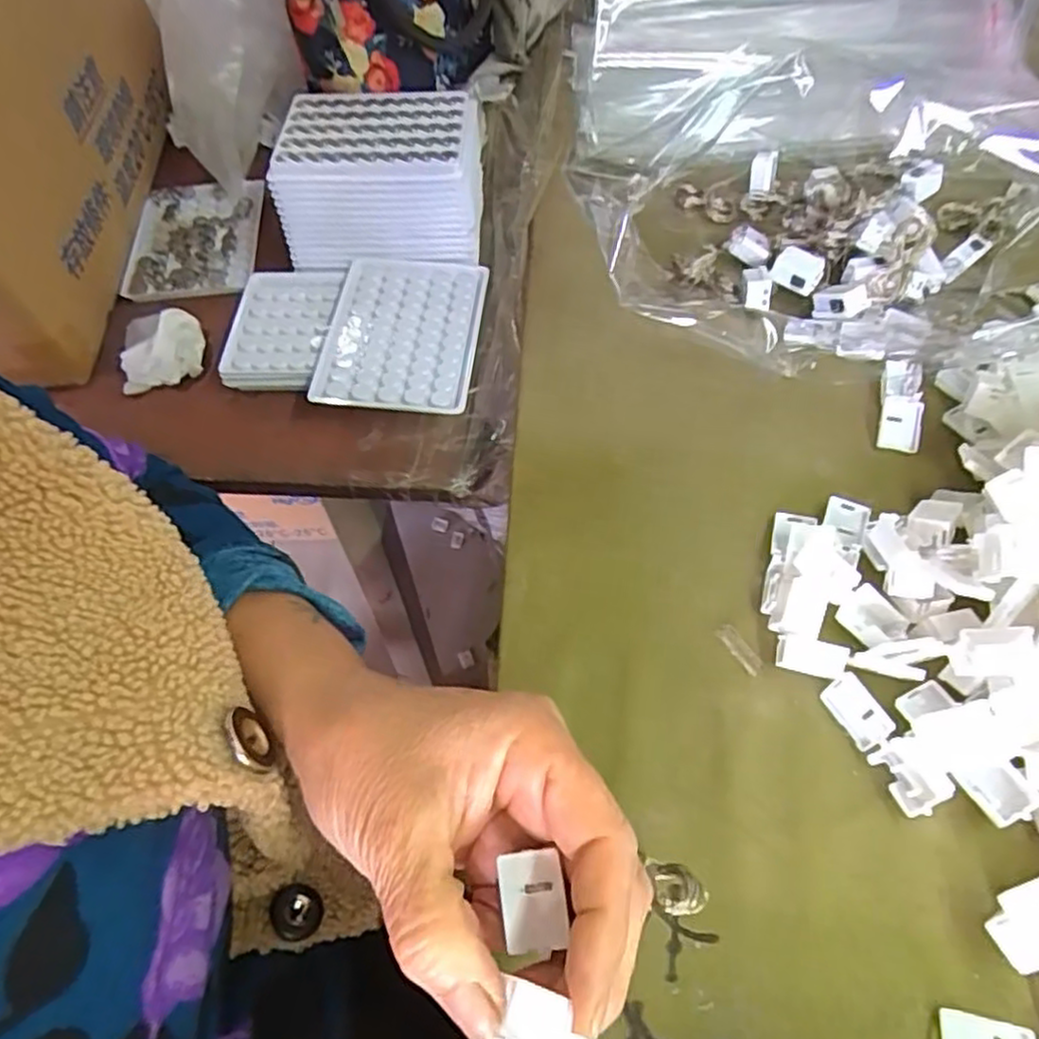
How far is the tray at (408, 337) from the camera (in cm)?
45.1
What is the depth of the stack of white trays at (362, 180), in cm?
49.1
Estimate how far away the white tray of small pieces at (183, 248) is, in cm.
53.6
